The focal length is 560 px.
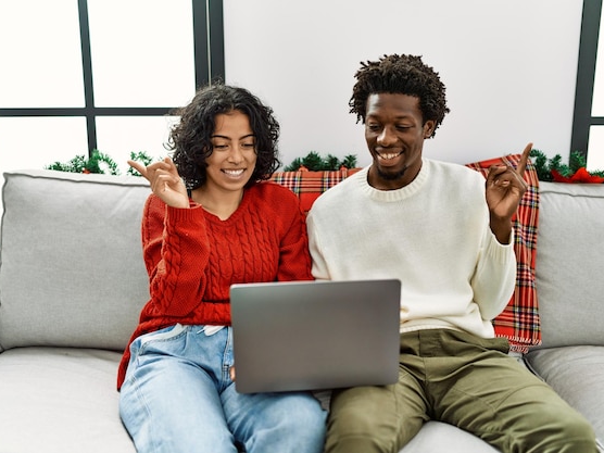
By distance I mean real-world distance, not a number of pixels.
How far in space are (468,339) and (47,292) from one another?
43.3 inches

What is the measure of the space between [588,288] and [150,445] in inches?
46.7

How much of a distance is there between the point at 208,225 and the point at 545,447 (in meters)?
0.84

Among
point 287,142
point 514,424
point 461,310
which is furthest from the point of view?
point 287,142

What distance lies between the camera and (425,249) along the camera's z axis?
1.34 metres

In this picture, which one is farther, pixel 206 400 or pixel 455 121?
pixel 455 121

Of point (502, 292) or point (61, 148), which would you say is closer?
point (502, 292)

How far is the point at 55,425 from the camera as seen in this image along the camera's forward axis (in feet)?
3.78

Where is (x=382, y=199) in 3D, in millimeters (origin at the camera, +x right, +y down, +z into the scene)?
(198, -66, 1375)

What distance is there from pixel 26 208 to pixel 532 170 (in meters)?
1.42

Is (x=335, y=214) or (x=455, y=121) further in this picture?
(x=455, y=121)

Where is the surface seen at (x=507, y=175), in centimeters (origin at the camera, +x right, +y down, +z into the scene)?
(45, -11, 124)

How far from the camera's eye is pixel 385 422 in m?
1.07

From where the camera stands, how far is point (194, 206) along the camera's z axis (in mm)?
1266

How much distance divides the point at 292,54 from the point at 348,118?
27cm

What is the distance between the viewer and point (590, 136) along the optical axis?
1.89 metres

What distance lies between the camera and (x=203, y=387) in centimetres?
119

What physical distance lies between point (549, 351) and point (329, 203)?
29.1 inches

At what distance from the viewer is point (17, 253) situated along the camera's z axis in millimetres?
1546

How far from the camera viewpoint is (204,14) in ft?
5.89

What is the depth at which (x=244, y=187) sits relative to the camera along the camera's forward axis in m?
1.45

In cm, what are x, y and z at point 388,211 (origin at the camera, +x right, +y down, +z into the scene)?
(21, -4, 137)

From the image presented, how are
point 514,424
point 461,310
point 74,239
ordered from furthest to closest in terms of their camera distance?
point 74,239 > point 461,310 > point 514,424
